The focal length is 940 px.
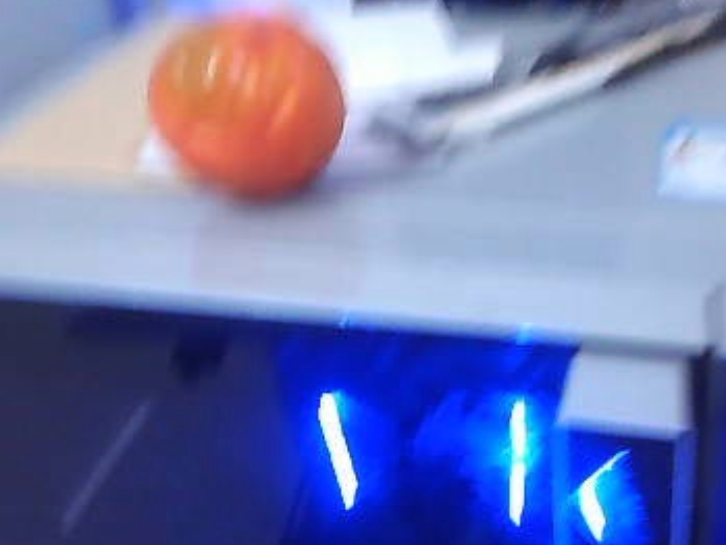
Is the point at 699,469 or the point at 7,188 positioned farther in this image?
the point at 7,188

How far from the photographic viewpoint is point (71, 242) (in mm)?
382

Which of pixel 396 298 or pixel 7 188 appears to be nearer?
pixel 396 298

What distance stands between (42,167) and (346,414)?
0.20 m

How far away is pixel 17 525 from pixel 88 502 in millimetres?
50

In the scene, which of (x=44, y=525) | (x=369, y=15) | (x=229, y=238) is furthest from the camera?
(x=369, y=15)

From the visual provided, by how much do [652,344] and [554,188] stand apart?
0.10 m

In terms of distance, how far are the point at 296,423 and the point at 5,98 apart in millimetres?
578

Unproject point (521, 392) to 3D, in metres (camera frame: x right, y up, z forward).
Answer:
(0.053, -0.040, 0.316)

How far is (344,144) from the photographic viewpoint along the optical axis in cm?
42.8

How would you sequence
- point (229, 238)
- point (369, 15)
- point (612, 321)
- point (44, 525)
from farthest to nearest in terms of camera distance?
point (369, 15) > point (44, 525) > point (229, 238) > point (612, 321)

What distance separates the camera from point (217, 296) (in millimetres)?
338

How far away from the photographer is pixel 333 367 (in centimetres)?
33.8

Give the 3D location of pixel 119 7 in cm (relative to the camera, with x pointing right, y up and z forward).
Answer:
(-24.4, 26.6, 95.2)

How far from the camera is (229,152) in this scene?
35.9 centimetres

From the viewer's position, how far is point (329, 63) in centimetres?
36.6

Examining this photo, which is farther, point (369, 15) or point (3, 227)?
point (369, 15)

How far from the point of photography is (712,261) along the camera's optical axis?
1.049ft

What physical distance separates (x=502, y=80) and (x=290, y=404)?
20.0 centimetres

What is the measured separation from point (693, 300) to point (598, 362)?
0.133 ft

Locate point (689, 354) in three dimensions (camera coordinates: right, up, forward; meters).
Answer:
(0.101, -0.025, 0.289)

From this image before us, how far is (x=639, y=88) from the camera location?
0.45 metres

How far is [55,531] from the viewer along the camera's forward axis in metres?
0.45
